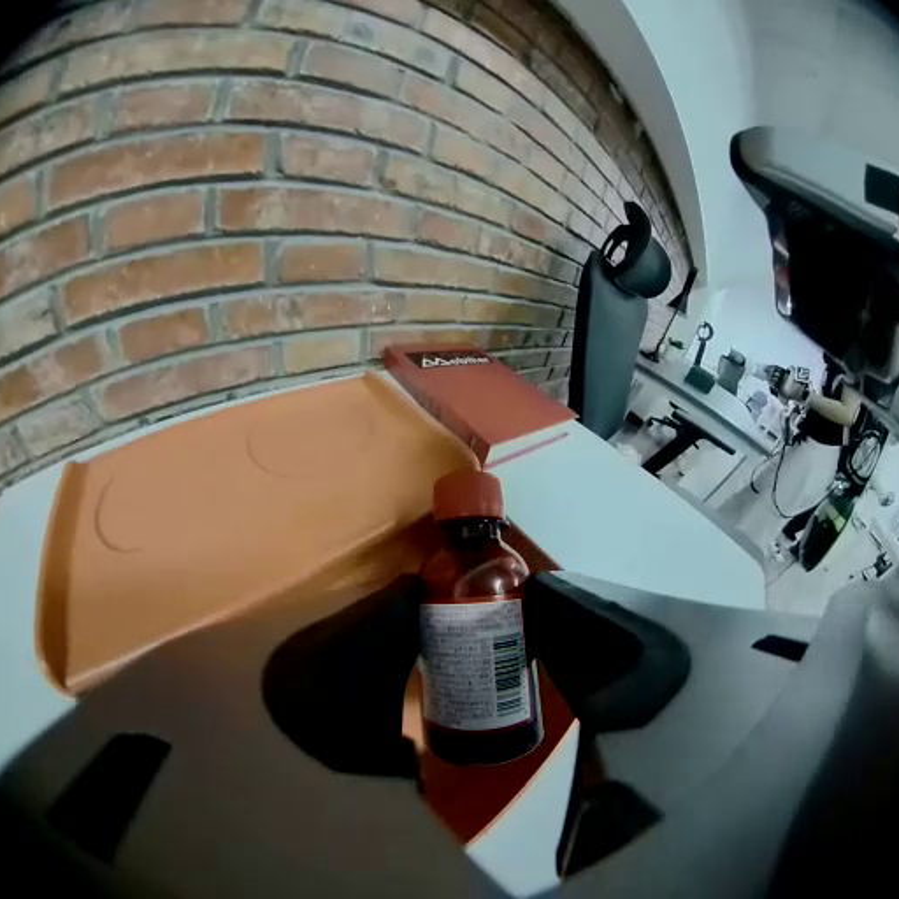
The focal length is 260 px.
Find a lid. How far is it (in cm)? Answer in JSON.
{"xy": [462, 494], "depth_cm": 9.9}
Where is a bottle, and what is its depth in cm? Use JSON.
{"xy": [478, 675], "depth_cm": 7.1}
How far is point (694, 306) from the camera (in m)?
1.605
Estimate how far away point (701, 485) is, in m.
1.677
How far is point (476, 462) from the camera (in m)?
0.158
